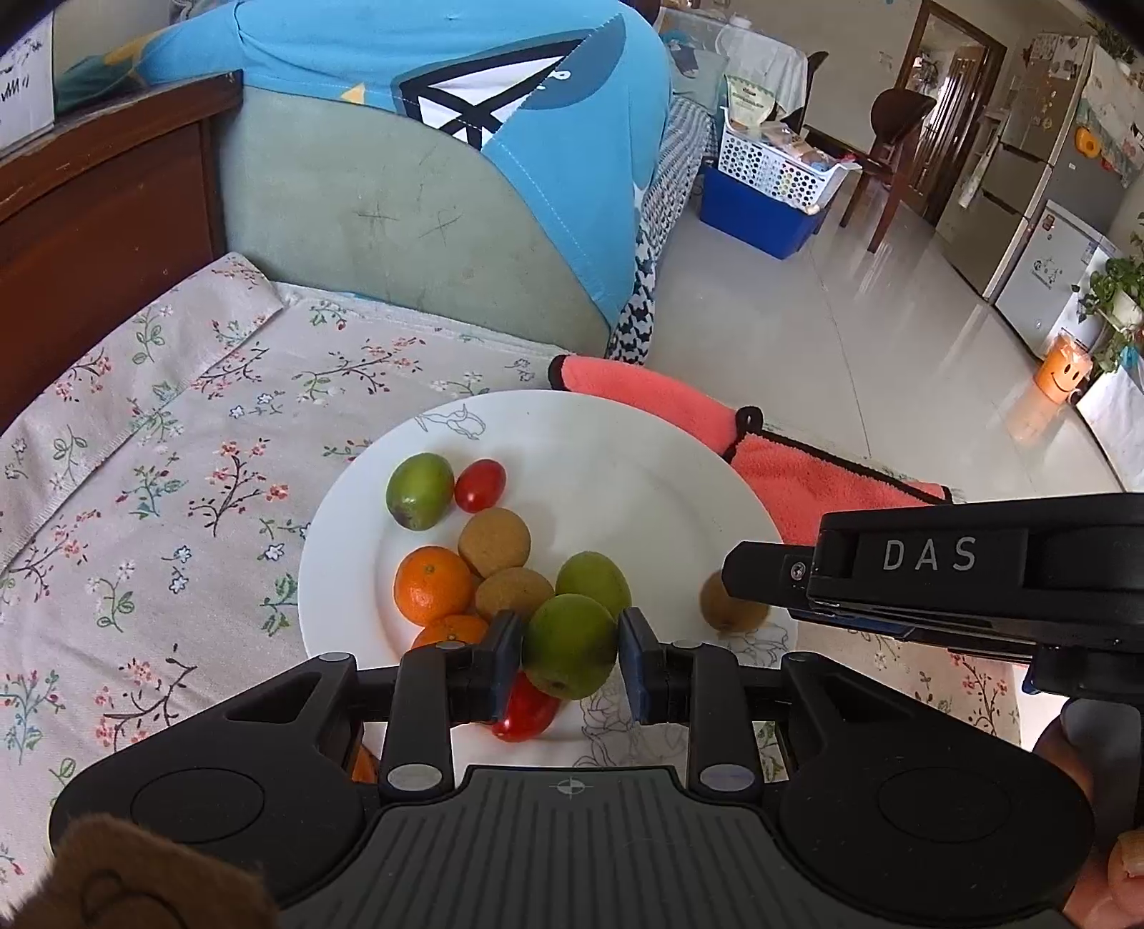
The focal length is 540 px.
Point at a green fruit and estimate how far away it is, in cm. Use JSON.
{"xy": [570, 637], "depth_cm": 14.2}
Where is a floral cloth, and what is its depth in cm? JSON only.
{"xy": [152, 540], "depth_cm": 19.3}
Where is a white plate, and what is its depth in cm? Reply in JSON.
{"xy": [601, 475], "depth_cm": 26.0}
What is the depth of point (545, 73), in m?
0.225
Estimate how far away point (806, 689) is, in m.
0.082
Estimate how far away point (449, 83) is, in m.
0.234
